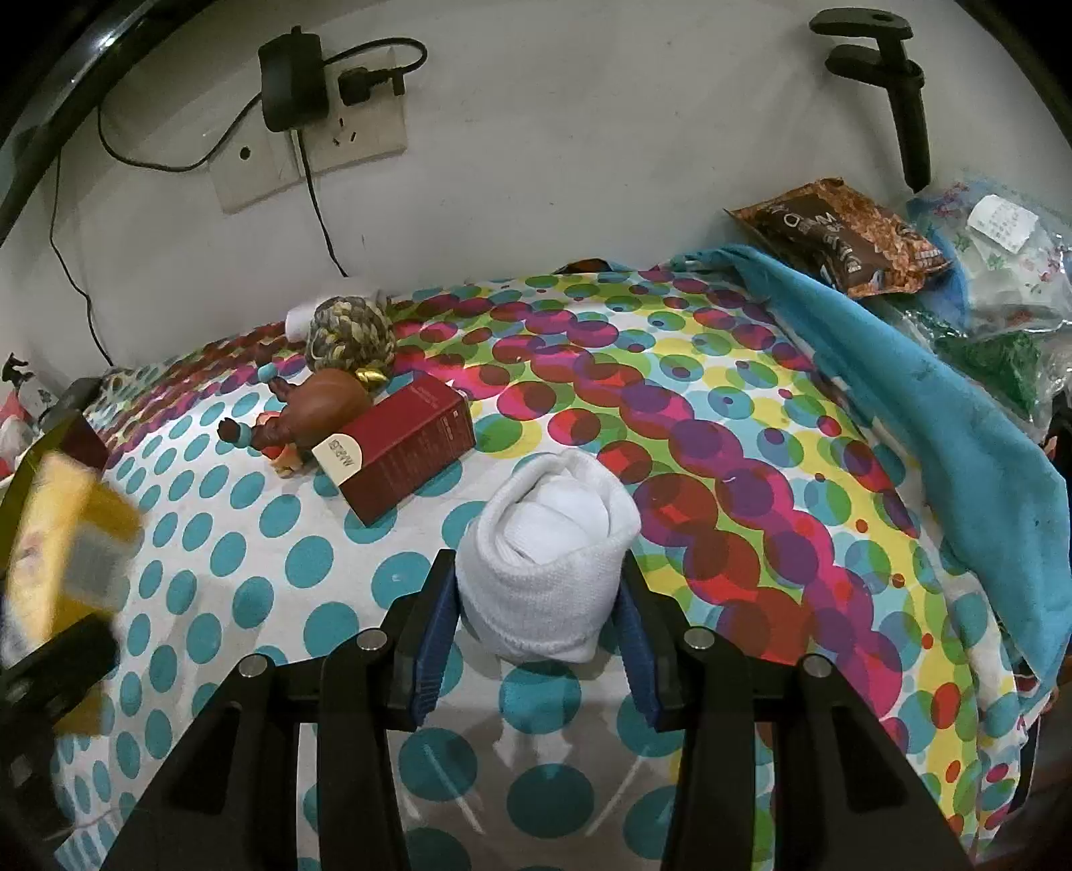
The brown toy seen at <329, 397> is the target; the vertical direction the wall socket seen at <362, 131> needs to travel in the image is down.
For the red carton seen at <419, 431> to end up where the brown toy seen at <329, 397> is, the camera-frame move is 4 cm left, 2 cm up and 1 cm forward.
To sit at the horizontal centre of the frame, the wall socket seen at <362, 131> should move right.
